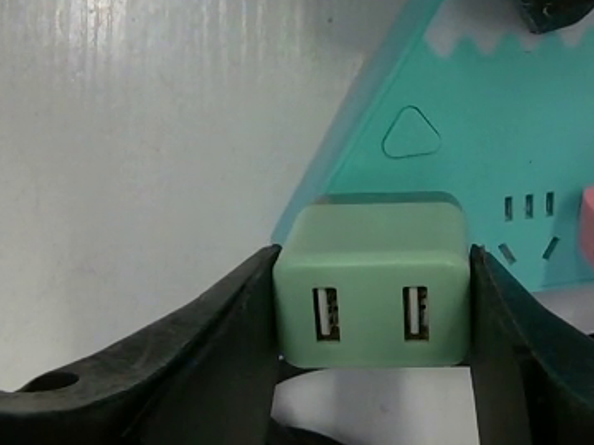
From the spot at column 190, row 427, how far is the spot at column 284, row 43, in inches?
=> approximately 5.7 in
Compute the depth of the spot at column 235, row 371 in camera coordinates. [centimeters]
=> approximately 10.7 cm
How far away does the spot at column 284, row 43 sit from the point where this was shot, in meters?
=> approximately 0.207 m
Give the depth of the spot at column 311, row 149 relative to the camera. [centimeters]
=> approximately 21.2 cm
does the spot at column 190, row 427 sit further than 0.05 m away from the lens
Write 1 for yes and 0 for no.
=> 1
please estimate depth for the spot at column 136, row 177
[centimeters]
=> approximately 21.5 cm
